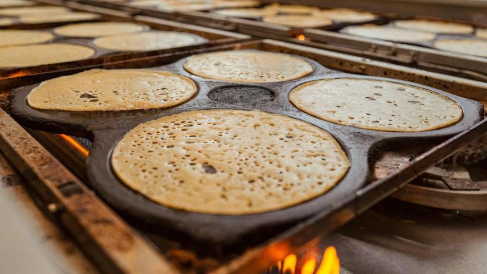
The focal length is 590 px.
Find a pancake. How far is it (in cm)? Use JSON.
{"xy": [229, 162], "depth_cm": 42.0}
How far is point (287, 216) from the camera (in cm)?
35.5
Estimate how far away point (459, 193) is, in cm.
53.5
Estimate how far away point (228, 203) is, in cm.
36.7
